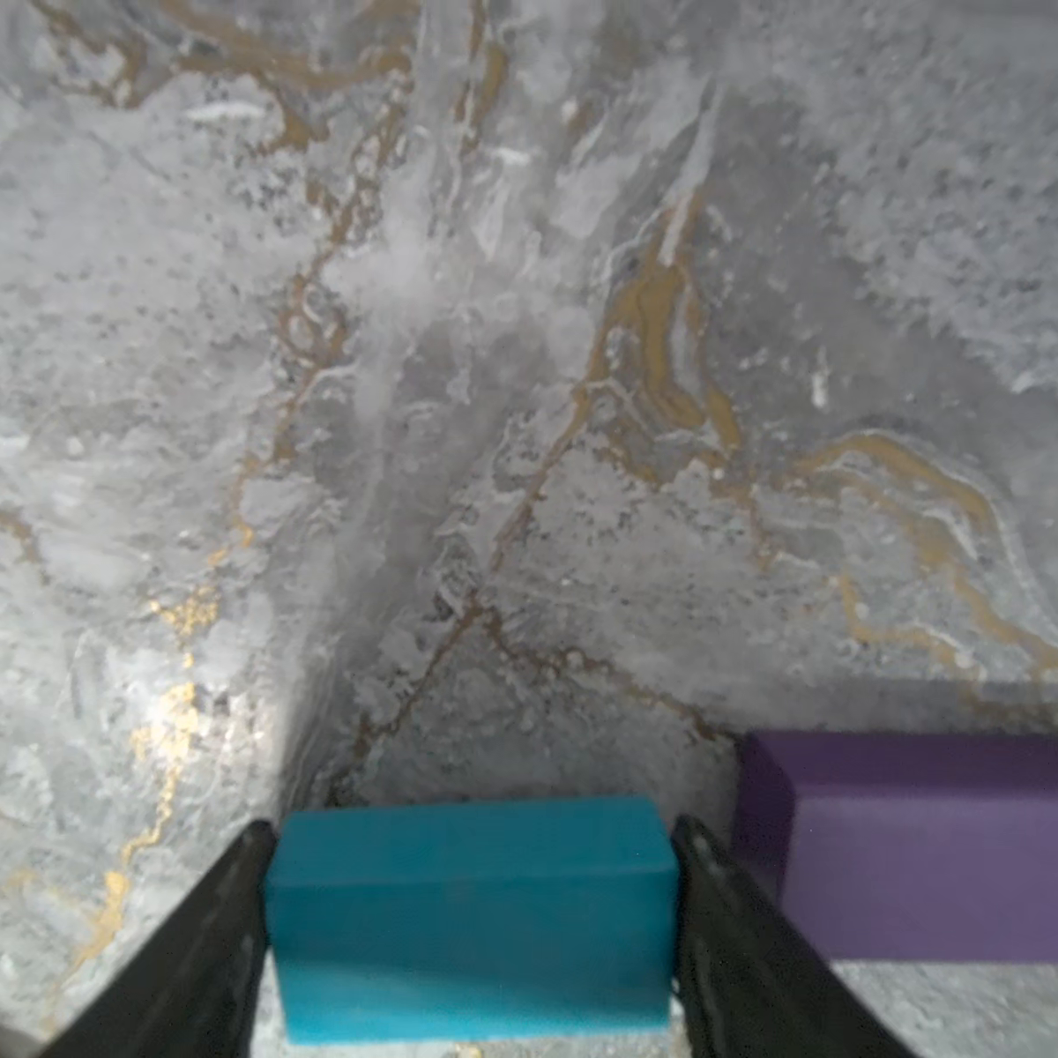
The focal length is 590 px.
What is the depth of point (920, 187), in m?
0.088
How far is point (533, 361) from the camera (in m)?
0.090
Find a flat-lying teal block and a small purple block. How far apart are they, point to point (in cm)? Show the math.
Flat-lying teal block: at (454, 920), depth ≈ 8.3 cm
Small purple block: at (924, 846), depth ≈ 9.1 cm
Offset in the image plane ≈ 7.2 cm
Depth offset = 9.1 − 8.3 = 0.8 cm
Straight-line distance = √(offset in the image plane² + depth offset²) = √(7.2² + 0.8²) = 7.2 cm
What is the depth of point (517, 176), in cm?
8.5
